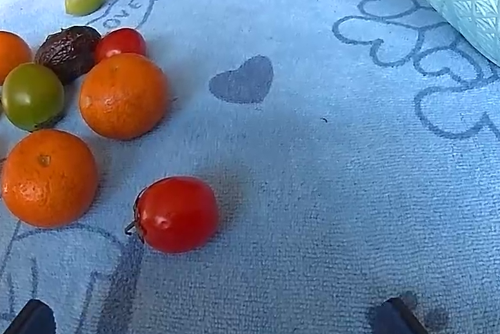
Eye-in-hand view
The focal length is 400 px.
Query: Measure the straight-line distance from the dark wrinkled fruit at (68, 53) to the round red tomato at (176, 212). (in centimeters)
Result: 12.0 cm
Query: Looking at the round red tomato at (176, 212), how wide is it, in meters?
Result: 0.028 m
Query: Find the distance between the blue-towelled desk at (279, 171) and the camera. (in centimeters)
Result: 14.9 cm
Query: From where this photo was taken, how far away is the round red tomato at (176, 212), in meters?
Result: 0.124 m
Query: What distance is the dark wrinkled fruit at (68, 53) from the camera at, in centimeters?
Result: 19.0 cm
